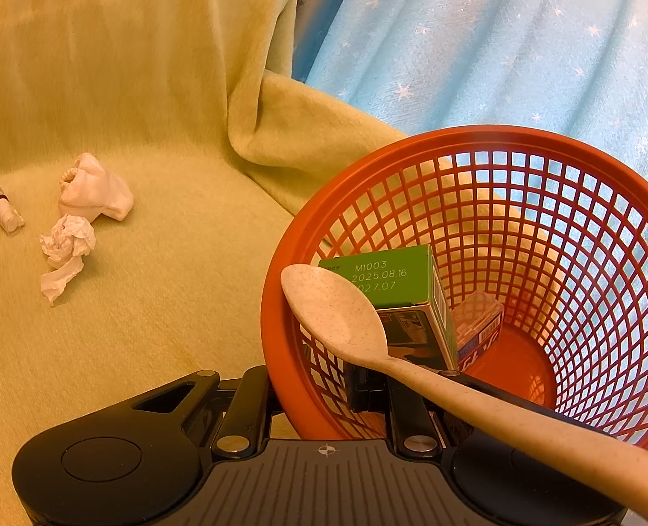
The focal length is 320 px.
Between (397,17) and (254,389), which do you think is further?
(397,17)

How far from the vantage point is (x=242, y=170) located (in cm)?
55.1

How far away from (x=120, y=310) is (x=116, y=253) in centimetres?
7.8

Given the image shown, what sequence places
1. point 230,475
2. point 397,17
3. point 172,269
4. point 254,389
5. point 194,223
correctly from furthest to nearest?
point 397,17, point 194,223, point 172,269, point 254,389, point 230,475

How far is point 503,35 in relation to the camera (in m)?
0.37

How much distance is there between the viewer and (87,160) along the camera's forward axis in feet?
0.85

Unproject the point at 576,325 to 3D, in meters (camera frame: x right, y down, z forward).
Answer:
(0.175, 0.041, 0.163)

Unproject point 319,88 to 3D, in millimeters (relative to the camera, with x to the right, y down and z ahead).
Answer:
(-13, -381, 608)

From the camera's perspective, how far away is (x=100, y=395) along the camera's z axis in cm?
16.6

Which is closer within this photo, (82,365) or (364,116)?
(82,365)

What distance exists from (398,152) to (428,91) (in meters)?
0.44

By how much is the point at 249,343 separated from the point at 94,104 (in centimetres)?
41.7

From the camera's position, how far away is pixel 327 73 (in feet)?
1.92

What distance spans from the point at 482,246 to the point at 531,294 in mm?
54

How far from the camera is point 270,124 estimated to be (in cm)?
51.2

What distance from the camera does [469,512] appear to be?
0.109 ft

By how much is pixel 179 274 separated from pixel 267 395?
24.9cm

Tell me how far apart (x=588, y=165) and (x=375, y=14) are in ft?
1.94

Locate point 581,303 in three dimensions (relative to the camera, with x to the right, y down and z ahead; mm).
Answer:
(166, 24, 151)

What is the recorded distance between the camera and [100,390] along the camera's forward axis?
16.9 cm

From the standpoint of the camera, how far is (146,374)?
0.650ft

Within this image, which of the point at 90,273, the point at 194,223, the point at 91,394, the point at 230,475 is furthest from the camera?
the point at 194,223

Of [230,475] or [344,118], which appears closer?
[230,475]
